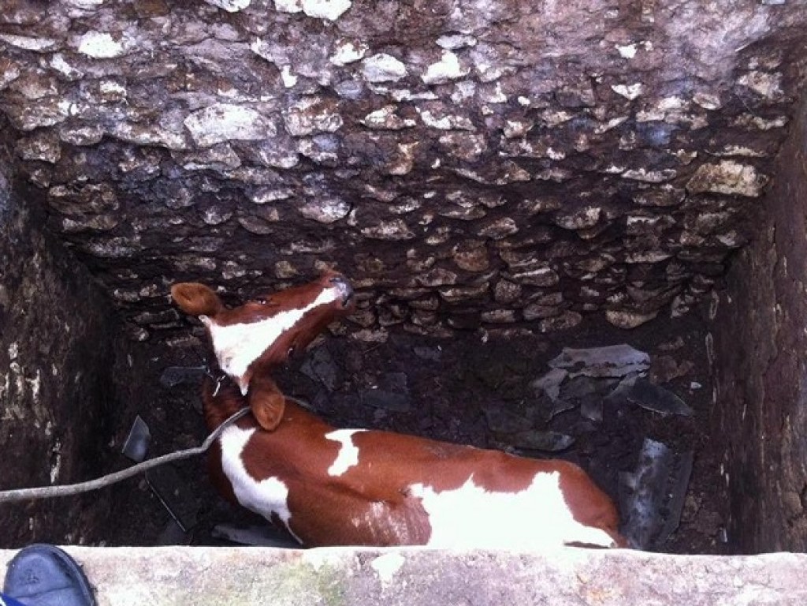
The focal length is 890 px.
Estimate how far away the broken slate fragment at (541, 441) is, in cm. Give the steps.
Opposite edges: (508, 439), (573, 443)
Physical size ~ 27.0 cm
Size in the image = sqrt((573 - 508)**2 + (443 - 439)**2) = 65 px
Distance from the camera = focal length * physical size / size in the image = 890 * 27.0 / 65 = 369.7 cm
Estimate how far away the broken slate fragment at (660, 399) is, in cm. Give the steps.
Opposite edges: (631, 385), (691, 415)
Physical size ~ 28.4 cm
Size in the image = sqrt((691 - 631)**2 + (415 - 385)**2) = 67 px
Distance from the camera = focal length * physical size / size in the image = 890 * 28.4 / 67 = 377.3 cm
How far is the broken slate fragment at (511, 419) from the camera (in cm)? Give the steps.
Opposite edges: (486, 422), (532, 422)
Physical size ~ 19.3 cm
Size in the image = 532 - 486 = 46 px
Distance from the camera = focal length * physical size / size in the image = 890 * 19.3 / 46 = 373.4 cm
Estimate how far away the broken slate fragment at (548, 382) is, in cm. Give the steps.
Opposite edges: (565, 370), (547, 396)
Physical size ~ 13.9 cm
Size in the image = sqrt((565 - 547)**2 + (396 - 370)**2) = 32 px
Distance from the camera = focal length * physical size / size in the image = 890 * 13.9 / 32 = 386.6 cm
